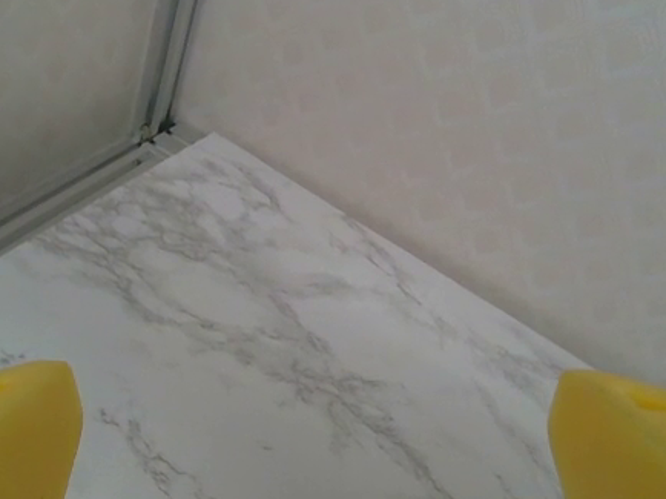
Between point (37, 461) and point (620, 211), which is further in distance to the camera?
point (620, 211)

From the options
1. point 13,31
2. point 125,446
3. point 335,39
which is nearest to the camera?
point 125,446

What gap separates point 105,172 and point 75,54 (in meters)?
0.116

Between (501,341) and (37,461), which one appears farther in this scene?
(501,341)

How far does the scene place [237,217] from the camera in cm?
56.7

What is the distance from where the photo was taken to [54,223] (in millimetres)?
483

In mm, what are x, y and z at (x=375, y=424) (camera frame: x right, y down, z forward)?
(31, 130, 458)

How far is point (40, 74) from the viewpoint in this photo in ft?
1.563

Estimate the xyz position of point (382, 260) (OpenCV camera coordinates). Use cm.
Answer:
(4.9, 1.0, 60.1)

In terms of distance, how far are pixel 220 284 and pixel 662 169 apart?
0.375 m

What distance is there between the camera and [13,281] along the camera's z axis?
42.7 cm

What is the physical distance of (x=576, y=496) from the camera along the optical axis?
0.092 m

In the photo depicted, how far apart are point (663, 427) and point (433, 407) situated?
0.431 m

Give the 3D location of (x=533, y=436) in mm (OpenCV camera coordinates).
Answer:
(164, 153, 507)

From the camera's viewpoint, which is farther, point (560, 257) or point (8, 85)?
point (560, 257)

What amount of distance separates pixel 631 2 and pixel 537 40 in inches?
2.78

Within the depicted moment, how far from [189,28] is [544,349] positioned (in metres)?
0.477

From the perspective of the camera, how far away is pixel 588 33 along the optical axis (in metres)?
0.462

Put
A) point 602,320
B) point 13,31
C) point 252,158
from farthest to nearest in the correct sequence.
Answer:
point 252,158
point 602,320
point 13,31

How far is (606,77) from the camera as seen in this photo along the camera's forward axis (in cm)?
47.4

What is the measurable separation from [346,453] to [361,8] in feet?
1.217

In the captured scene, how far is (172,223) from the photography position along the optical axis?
529 millimetres

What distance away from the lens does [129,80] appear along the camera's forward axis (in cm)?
60.3
